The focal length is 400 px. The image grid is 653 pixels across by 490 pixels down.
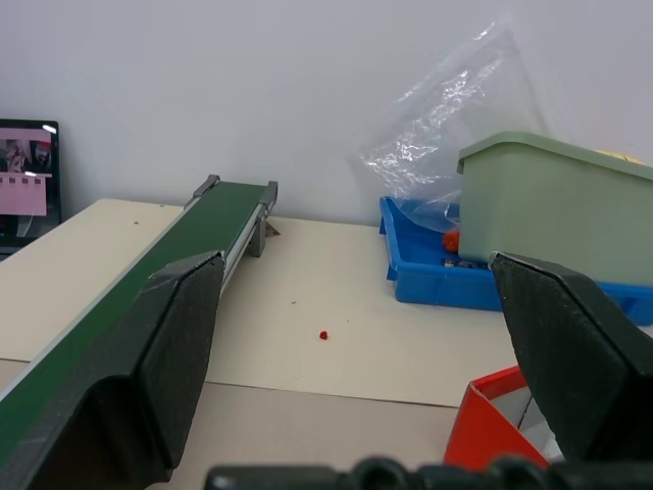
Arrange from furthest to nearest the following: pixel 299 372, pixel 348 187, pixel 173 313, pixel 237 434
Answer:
pixel 348 187, pixel 299 372, pixel 237 434, pixel 173 313

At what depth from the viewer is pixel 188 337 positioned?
0.078 metres

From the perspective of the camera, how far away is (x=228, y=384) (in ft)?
1.190

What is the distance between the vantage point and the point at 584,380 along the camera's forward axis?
68 millimetres

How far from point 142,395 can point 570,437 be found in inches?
2.91

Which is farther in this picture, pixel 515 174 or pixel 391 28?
pixel 391 28

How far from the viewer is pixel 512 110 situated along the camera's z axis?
61.6 centimetres

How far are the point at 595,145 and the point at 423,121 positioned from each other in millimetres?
285

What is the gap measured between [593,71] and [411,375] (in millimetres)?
548

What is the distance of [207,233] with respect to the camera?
48.4cm

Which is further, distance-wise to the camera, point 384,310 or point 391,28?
point 391,28

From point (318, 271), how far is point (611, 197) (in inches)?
14.72

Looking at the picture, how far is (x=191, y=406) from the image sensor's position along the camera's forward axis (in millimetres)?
80

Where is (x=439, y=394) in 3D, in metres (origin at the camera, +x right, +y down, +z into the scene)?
(0.107, 0.140, 0.374)

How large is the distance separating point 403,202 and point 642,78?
16.06 inches

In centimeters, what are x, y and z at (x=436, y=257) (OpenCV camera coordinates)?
(16.6, 1.8, 60.0)

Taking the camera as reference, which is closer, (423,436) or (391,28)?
(423,436)

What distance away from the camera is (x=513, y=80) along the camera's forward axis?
0.606 meters

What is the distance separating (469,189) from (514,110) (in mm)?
193

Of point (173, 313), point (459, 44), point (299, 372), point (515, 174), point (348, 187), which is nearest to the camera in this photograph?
point (173, 313)

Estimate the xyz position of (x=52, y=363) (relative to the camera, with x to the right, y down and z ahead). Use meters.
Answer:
(-0.187, 0.081, 0.273)

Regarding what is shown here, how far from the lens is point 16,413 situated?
9.28 inches

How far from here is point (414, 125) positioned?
2.040ft
